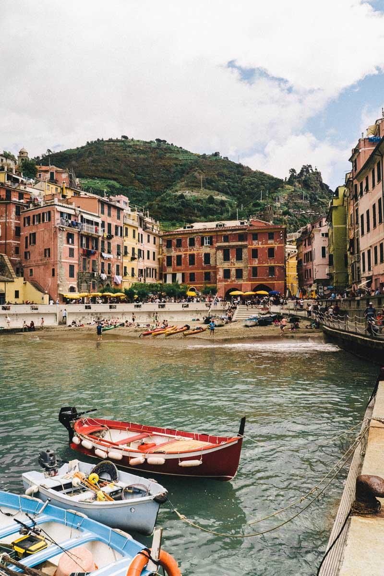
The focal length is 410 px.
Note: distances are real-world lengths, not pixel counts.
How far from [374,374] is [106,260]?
5064cm

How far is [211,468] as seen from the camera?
33.1 ft

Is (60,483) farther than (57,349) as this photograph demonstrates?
No

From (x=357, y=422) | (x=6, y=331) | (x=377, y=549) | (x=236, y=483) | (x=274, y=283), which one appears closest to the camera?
(x=377, y=549)

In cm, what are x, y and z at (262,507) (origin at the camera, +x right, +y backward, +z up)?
(155, -908, -483)

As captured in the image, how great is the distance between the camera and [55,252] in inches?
2285

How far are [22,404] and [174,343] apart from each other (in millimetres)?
23974

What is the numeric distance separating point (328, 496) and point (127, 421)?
8.11m

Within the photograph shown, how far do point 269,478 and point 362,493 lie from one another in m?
4.43

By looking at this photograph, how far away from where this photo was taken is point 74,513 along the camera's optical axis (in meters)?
7.52

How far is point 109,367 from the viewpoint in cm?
2767

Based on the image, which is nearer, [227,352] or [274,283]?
[227,352]

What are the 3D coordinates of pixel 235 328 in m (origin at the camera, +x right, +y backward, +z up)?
(5.08, -47.78, -4.64)

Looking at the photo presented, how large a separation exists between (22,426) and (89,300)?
4760 cm

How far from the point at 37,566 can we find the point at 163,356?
26.2 meters

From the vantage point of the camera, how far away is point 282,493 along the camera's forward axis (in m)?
9.59

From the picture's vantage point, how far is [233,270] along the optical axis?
6650cm

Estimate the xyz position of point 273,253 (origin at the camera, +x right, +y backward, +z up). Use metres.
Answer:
(12.73, -64.62, 5.37)

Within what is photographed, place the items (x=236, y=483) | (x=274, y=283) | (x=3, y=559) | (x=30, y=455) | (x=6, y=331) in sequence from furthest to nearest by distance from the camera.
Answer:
(x=274, y=283) > (x=6, y=331) > (x=30, y=455) > (x=236, y=483) > (x=3, y=559)

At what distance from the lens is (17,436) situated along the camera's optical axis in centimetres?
1394

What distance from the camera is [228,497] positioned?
963 cm

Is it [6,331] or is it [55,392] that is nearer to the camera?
[55,392]

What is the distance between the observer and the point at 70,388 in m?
21.3
